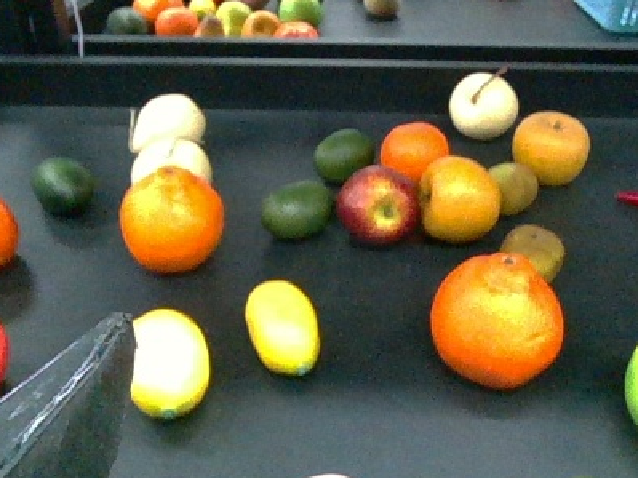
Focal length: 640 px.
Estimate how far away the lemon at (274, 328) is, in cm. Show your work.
Real size ≈ 5.7 cm
Opposite edges: (249, 333), (317, 322)
Apparent size = sqrt((317 - 249)^2 + (333 - 322)^2) = 69 px
Depth = focal length * real size / apparent size = 640 * 5.7 / 69 = 52.9 cm
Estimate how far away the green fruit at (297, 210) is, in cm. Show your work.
Real size ≈ 8.1 cm
Opposite edges: (262, 222), (332, 199)
Apparent size = sqrt((332 - 262)^2 + (222 - 199)^2) = 74 px
Depth = focal length * real size / apparent size = 640 * 8.1 / 74 = 70.1 cm
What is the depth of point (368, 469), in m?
0.453
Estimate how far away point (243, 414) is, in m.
0.495
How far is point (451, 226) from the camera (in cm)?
66.4
